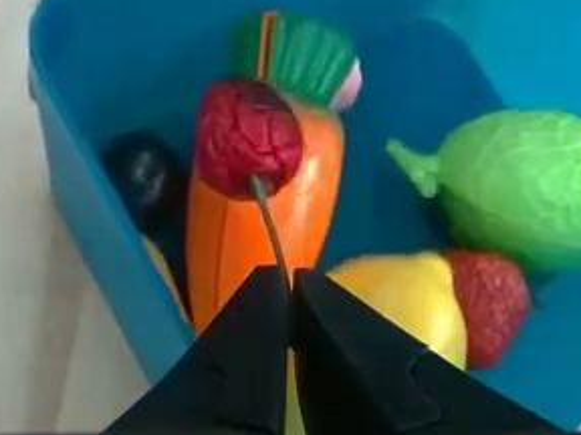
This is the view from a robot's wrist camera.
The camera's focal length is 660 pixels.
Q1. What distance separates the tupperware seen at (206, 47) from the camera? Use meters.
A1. around 0.173 m

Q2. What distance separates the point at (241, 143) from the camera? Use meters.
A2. around 0.145 m

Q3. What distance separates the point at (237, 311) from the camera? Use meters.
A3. around 0.086 m

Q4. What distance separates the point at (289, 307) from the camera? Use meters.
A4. around 0.093 m

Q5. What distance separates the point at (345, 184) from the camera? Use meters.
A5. around 0.210 m

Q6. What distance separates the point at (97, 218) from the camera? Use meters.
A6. around 0.123 m

